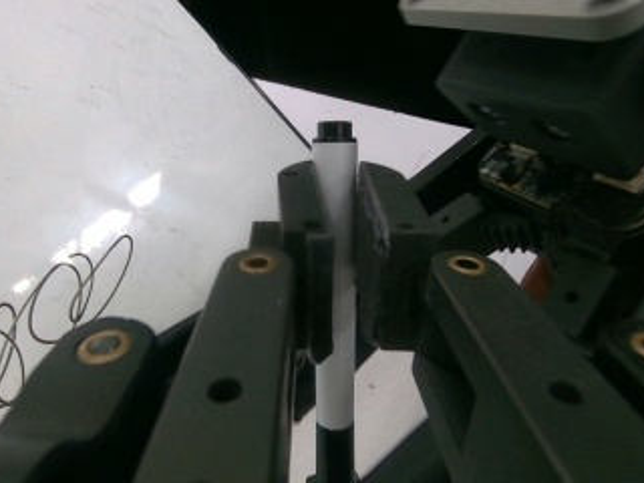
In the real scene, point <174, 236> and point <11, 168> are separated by 3 inches, point to point.
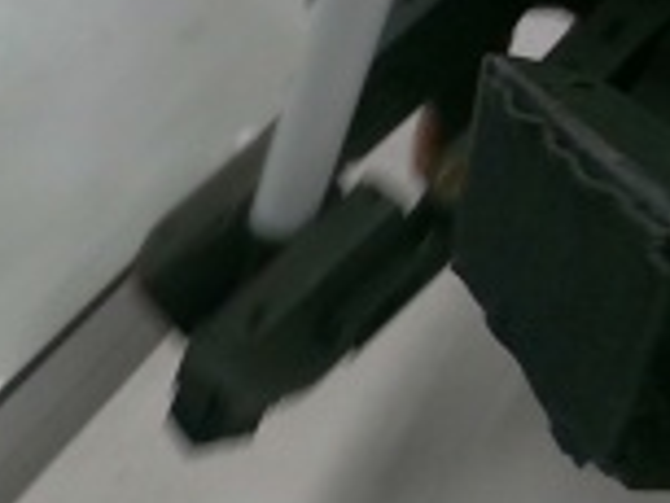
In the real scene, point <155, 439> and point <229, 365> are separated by 5 inches, point to point.
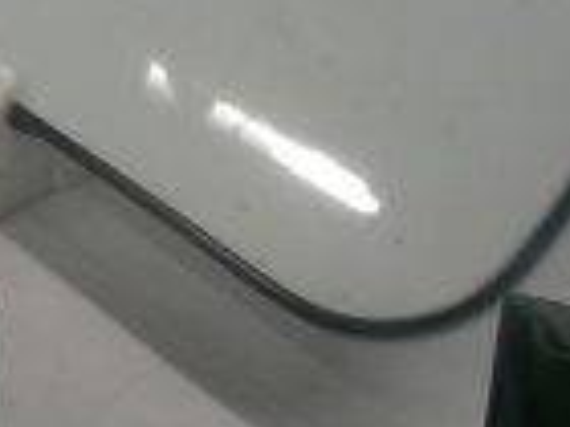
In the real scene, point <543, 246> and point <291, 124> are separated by 2 inches, point to point.
